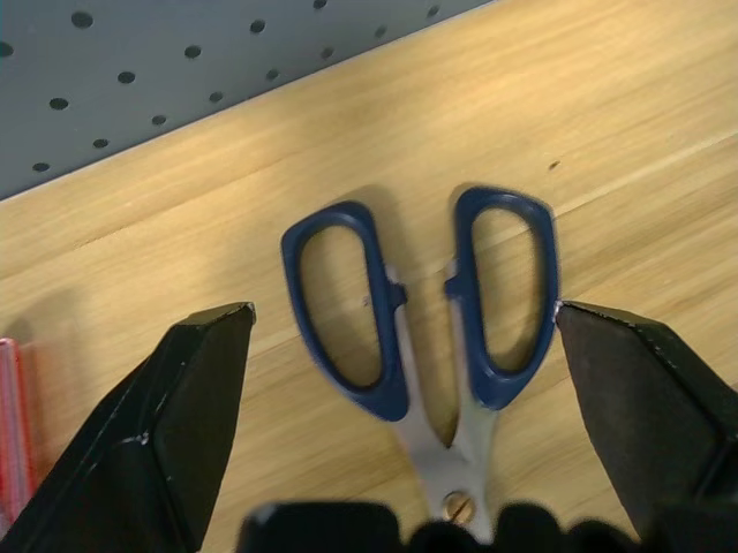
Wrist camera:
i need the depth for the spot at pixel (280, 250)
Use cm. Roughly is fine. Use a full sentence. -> The depth of the spot at pixel (280, 250) is 17 centimeters.
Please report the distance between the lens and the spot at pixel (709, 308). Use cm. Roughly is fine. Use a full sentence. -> The camera sees the spot at pixel (709, 308) at a depth of 16 centimeters.
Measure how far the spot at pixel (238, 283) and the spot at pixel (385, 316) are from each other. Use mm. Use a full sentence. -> The vector from the spot at pixel (238, 283) to the spot at pixel (385, 316) has a length of 58 millimeters.
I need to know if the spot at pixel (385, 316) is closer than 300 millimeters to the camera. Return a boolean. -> True
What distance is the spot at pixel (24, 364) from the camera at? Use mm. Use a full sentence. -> Measured from the camera, the spot at pixel (24, 364) is 167 millimeters away.
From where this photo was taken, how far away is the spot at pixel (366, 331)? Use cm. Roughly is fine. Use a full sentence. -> Relative to the camera, the spot at pixel (366, 331) sits at a depth of 17 centimeters.
